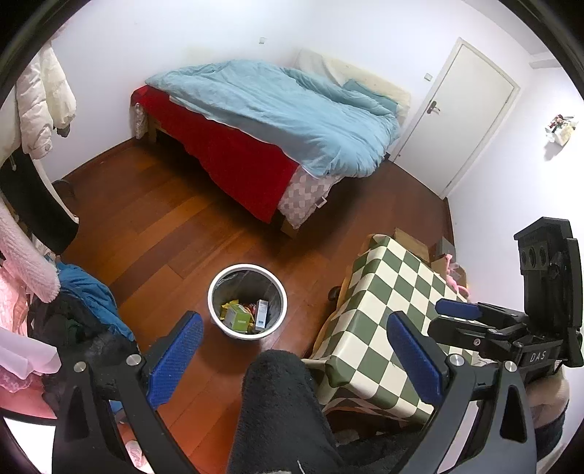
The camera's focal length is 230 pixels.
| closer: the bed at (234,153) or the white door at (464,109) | bed |
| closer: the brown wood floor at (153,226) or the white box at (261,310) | white box |
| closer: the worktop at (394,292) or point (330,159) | worktop at (394,292) |
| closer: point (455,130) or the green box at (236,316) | green box at (236,316) |
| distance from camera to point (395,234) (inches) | 49.1 |
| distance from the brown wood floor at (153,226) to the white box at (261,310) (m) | 0.733 |
